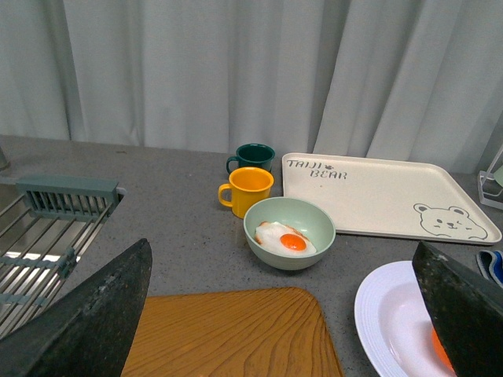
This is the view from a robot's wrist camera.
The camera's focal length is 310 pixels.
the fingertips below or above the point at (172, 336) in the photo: above
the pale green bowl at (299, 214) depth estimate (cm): 51
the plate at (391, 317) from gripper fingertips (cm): 36
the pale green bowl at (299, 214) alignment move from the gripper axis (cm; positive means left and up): (-7, -22)
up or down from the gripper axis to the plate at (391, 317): down
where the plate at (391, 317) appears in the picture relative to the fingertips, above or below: below
